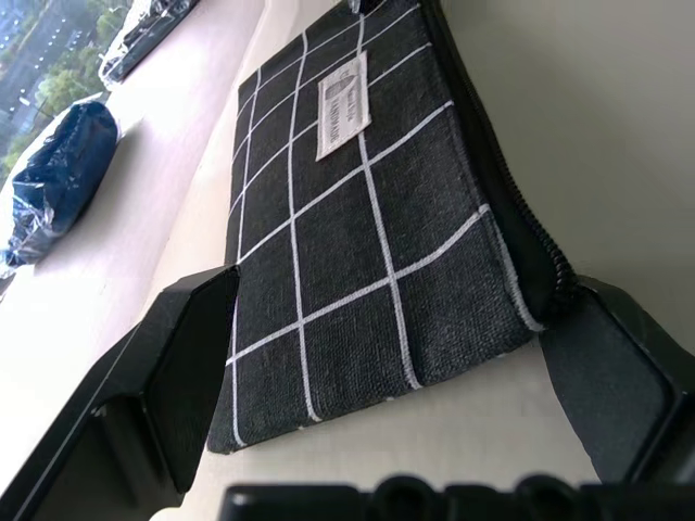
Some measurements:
Prompt: From where the camera sits, does the spot at pixel (366, 81) lie nearer than the grid pouch near (358, 251)?
Response: No.

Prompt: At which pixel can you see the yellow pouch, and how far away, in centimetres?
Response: Not in the image.

